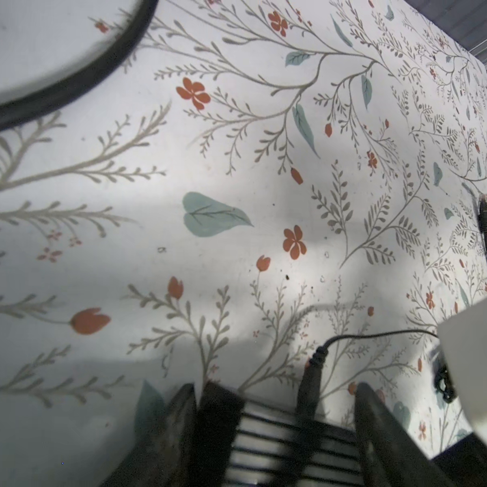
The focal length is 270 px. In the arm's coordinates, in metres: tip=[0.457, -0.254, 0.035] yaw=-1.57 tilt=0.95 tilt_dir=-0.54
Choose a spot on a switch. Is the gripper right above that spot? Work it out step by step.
Switch: pixel (286, 438)
Where the gripper would land: (242, 391)
Offset right in the image ≈ 0.007 m
Offset up in the image ≈ -0.012 m
Image right, in the arm's axes = (cos(yaw), sin(yaw)) = (cos(-1.57), sin(-1.57)) = (0.001, -1.000)
Image up, in the arm's axes = (-sin(yaw), cos(yaw)) = (1.000, 0.001)
Move = offset right × image right + offset up × image up = 0.007 × (0.001, -1.000) + (-0.012) × (1.000, 0.001) = (-0.012, -0.007) m
Goal = tip + move = (0.457, -0.254) + (-0.012, -0.007) = (0.445, -0.261) m
Distance to move = √((-0.012)² + (-0.007)²) = 0.014 m
Lined up (within 0.02 m)? 0.014 < 0.02, so yes
